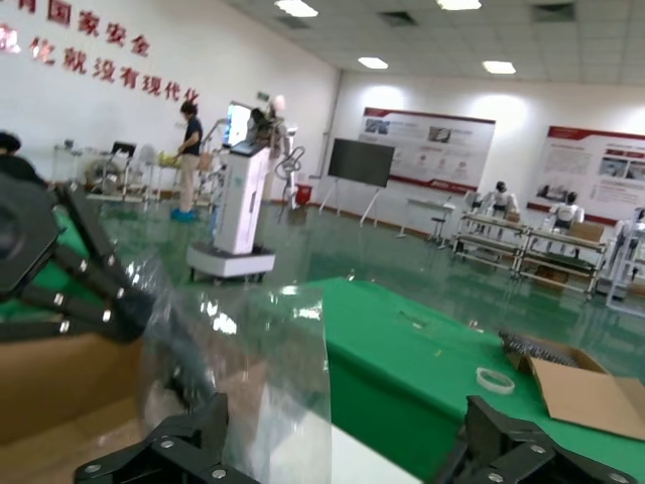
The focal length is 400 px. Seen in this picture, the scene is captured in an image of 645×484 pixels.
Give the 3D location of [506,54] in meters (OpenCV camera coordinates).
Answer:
(2.844, -2.967, 6.120)

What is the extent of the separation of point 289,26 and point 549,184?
17.236 feet

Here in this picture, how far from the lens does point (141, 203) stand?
6.010 m

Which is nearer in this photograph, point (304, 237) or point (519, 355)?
point (519, 355)

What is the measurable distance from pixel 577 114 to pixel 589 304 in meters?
3.284

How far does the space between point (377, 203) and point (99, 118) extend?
4.987 m

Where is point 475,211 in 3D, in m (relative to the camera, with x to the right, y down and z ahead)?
(2.691, -0.596, 7.049)

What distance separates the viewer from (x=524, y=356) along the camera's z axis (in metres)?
1.075

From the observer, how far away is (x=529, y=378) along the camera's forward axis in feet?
3.439

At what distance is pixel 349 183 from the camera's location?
26.997ft

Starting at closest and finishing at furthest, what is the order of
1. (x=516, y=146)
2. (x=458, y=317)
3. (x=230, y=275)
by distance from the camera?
(x=230, y=275), (x=458, y=317), (x=516, y=146)

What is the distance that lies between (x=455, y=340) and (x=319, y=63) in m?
8.322

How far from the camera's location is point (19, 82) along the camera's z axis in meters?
4.893

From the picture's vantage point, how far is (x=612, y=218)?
6.264 m

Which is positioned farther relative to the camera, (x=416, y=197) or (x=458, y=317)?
(x=416, y=197)

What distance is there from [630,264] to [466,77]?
13.793 feet

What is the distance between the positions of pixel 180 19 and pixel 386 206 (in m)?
4.781

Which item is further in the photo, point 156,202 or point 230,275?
point 156,202

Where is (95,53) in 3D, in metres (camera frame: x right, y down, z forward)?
(-3.178, -2.641, 5.409)

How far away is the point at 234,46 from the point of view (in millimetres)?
6992

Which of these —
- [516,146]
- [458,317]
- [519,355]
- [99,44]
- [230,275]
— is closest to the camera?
[519,355]

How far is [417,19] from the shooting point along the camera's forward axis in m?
5.626

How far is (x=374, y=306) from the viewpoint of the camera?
136.5 cm
